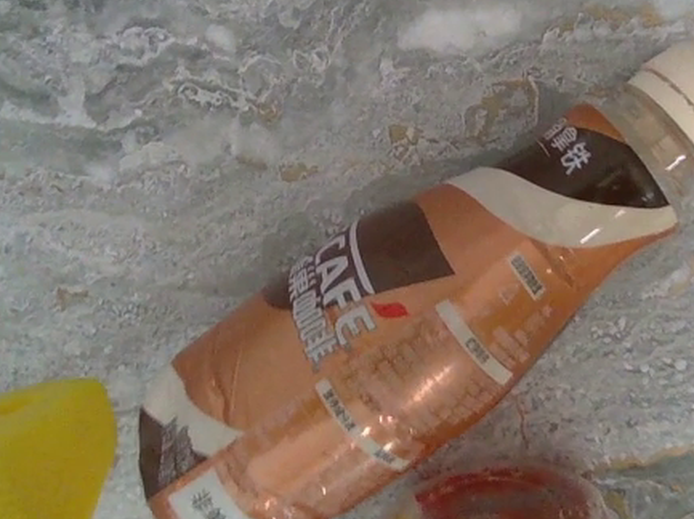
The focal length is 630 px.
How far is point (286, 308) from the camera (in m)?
0.15
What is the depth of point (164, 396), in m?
0.15
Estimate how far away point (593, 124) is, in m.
0.14
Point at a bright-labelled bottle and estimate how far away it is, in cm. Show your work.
Location: (396, 333)
Opposite edges: (389, 207), (512, 385)
Apparent size = sqrt((512 - 389)^2 + (385 - 207)^2) = 216 px
Physical size ≈ 4.9 cm
Distance from the camera = focal length * physical size / apparent size = 630 * 4.9 / 216 = 14.3 cm
